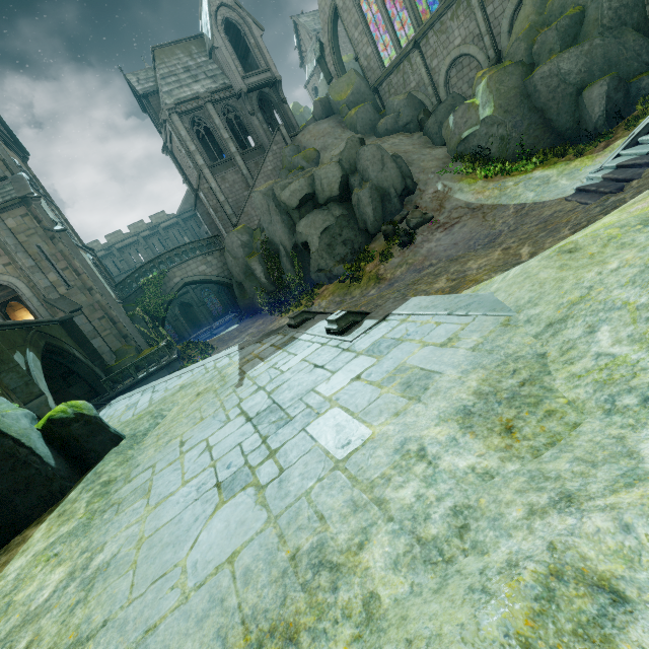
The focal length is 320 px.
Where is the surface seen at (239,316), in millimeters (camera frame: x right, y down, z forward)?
(-8073, -725, 30938)

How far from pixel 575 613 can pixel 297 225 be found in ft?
69.4

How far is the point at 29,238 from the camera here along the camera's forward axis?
1984 centimetres

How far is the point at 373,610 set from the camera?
6.77 ft

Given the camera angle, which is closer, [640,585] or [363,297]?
[640,585]

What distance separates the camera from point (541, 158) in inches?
622

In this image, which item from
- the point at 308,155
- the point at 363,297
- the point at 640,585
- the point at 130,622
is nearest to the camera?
the point at 640,585

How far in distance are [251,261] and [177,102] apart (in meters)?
16.4

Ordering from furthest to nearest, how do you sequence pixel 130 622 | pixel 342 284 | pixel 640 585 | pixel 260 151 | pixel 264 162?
pixel 260 151
pixel 264 162
pixel 342 284
pixel 130 622
pixel 640 585

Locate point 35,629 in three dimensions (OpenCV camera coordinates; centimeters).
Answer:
(-313, 331, 352)

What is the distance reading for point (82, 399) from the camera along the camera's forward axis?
18.7 m

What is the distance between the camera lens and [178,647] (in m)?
2.50

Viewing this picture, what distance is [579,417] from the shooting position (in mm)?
2564

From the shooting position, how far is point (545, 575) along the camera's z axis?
5.20 ft

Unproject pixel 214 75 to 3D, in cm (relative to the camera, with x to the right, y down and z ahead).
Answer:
(-1016, -2298, 2995)

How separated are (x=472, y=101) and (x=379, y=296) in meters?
14.6

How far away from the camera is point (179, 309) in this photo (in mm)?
47688

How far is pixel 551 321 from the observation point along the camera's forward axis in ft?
12.2

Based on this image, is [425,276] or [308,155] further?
[308,155]

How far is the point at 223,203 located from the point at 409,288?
79.8 ft

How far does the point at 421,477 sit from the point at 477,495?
50 cm

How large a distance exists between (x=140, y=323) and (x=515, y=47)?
90.1ft
